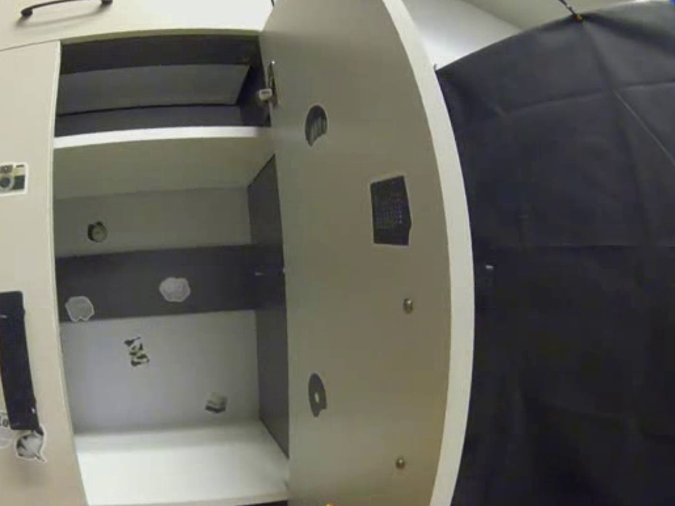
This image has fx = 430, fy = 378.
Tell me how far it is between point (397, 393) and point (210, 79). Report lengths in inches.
approx. 23.6 inches
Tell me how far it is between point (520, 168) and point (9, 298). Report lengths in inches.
approx. 42.8 inches
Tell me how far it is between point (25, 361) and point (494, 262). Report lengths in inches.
approx. 40.8 inches
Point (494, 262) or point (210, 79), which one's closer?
point (210, 79)
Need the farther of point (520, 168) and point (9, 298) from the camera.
point (520, 168)
